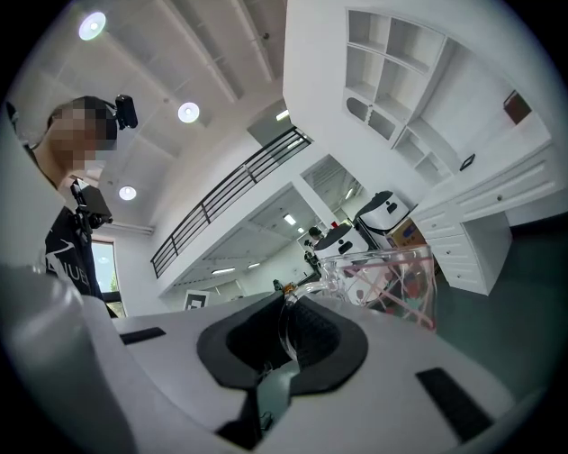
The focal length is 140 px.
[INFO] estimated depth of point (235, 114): 3.25 meters
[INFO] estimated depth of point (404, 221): 1.06 meters
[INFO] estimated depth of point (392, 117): 0.69 meters
